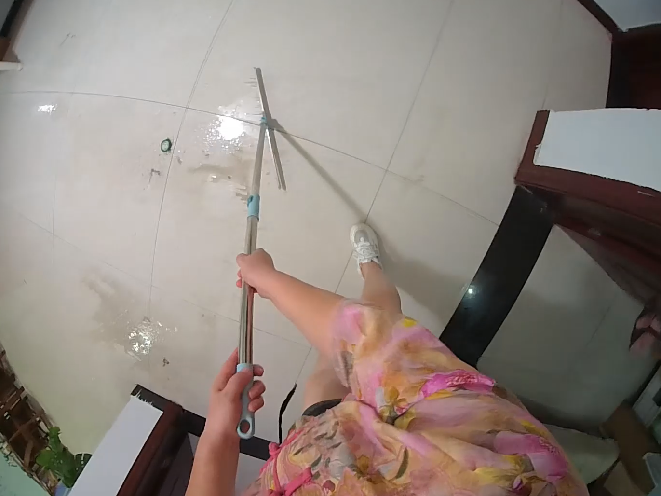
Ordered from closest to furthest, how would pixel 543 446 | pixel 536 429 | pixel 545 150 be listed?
pixel 543 446 < pixel 536 429 < pixel 545 150

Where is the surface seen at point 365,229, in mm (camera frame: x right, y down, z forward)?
(125, -66, 1048)

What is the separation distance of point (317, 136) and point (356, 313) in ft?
2.726

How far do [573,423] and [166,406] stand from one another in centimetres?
258.9

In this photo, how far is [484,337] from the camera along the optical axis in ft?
3.867

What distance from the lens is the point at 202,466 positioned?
275 millimetres

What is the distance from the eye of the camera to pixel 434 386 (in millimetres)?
186

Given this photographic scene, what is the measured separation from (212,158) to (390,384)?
3.489 feet

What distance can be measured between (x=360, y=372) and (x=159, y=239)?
3.829ft

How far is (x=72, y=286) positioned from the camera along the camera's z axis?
1.221 metres

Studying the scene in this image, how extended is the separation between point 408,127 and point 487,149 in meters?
0.315

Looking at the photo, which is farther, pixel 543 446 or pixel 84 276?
pixel 84 276

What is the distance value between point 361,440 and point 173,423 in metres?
1.589

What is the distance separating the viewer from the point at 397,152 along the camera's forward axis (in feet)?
3.261

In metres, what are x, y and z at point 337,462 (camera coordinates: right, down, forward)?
(0.006, 0.155, 0.174)

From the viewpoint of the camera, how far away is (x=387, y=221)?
3.490 feet

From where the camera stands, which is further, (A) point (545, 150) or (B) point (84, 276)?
(B) point (84, 276)

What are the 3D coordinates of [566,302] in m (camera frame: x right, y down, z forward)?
(1.215, 0.249, 1.136)

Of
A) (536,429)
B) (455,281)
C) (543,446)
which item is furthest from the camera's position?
(455,281)

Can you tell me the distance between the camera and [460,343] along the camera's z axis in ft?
3.914

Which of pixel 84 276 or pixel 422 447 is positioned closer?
pixel 422 447

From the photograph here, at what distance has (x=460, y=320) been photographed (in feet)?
3.845

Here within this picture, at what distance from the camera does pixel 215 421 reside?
0.993 ft
